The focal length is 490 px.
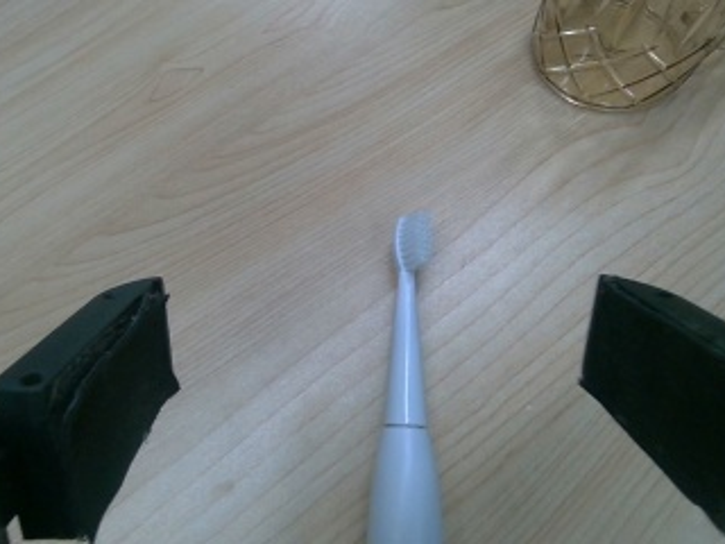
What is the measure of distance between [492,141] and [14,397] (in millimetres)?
211

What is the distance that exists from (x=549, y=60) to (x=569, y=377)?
140 millimetres

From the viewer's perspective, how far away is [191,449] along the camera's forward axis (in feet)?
0.60

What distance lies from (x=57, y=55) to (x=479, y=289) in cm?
25.0

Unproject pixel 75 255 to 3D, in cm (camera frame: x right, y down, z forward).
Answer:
(-13.0, -0.8, 21.2)

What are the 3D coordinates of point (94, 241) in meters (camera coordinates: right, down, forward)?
(-0.122, -0.014, 0.214)

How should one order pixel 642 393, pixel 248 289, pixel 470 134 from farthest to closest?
1. pixel 470 134
2. pixel 248 289
3. pixel 642 393

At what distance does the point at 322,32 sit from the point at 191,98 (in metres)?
0.07

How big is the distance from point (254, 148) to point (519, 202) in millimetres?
122

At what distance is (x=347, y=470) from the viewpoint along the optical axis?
0.18 meters

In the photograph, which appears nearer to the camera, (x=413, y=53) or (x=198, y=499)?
(x=198, y=499)

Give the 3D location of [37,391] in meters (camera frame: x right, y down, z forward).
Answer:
(-0.040, 0.015, 0.057)

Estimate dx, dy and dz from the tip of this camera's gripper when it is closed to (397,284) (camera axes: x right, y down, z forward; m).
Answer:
(0.012, -0.003, 0.077)

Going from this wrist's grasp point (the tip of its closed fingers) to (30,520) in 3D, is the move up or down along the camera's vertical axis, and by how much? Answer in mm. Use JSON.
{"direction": "down", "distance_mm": 26}

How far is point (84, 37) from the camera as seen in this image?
0.840 ft

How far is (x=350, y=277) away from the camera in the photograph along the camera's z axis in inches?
8.10

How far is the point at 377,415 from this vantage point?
18.6cm

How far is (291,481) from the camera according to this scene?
0.18m

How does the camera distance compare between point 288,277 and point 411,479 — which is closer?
point 411,479

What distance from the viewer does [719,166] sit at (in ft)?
0.72

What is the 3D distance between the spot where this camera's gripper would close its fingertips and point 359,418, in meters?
0.09

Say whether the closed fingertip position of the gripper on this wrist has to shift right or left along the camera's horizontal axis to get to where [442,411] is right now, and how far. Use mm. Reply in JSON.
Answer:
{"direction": "right", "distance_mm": 29}

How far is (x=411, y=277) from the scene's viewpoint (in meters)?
0.19

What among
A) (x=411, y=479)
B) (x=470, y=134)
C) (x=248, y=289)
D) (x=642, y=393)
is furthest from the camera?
(x=470, y=134)

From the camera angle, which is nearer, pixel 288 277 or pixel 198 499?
pixel 198 499

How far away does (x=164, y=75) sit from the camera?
24.5cm

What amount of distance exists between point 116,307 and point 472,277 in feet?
0.50
